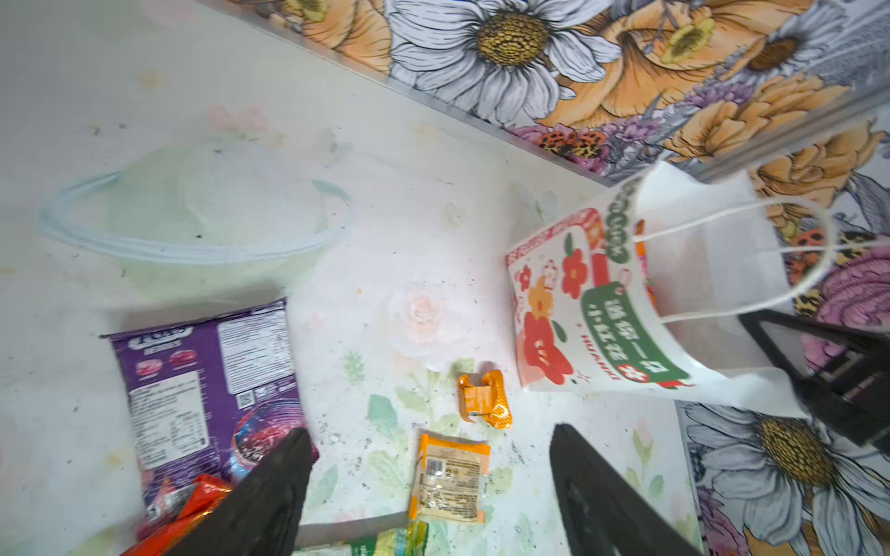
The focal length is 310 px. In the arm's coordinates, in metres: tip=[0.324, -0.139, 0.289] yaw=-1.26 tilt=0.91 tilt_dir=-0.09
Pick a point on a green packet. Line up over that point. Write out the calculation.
Green packet: pixel (412, 537)
Spot straight below the gripper: (308, 407)
Offset right in the picture ≈ 0.114 m
Offset up in the picture ≈ -0.117 m
Picture right, in the arm's axes = (cos(yaw), sin(yaw)) = (cos(-1.26), sin(-1.26)) = (0.306, -0.952)
Picture up, in the arm's axes = (-sin(yaw), cos(yaw)) = (0.952, 0.306)
Move = offset right · picture right + offset up · picture up = 0.114 · (0.306, -0.952) + (-0.117) · (0.952, 0.306) = (-0.076, -0.144) m
Target = tip + move = (0.324, -0.139) + (-0.076, -0.144) = (0.248, -0.283) m
Distance to move = √((-0.076)² + (-0.144)²) = 0.163 m
Lined up to begin with (within 0.02 m)? 0.163 ≥ 0.02, so no
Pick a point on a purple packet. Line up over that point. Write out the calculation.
Purple packet: pixel (208, 371)
Spot straight below the gripper: (308, 407)
Offset right in the picture ≈ -0.090 m
Offset up in the picture ≈ 0.031 m
Picture right, in the arm's axes = (cos(yaw), sin(yaw)) = (cos(-1.26), sin(-1.26)) = (0.306, -0.952)
Picture up, in the arm's axes = (-sin(yaw), cos(yaw)) = (0.952, 0.306)
Move = offset right · picture right + offset up · picture up = -0.090 · (0.306, -0.952) + 0.031 · (0.952, 0.306) = (0.002, 0.095) m
Target = tip + move = (0.324, -0.139) + (0.002, 0.095) = (0.326, -0.044) m
Distance to move = √(0.002² + 0.095²) = 0.095 m
Lined up to begin with (within 0.02 m)? 0.095 ≥ 0.02, so no
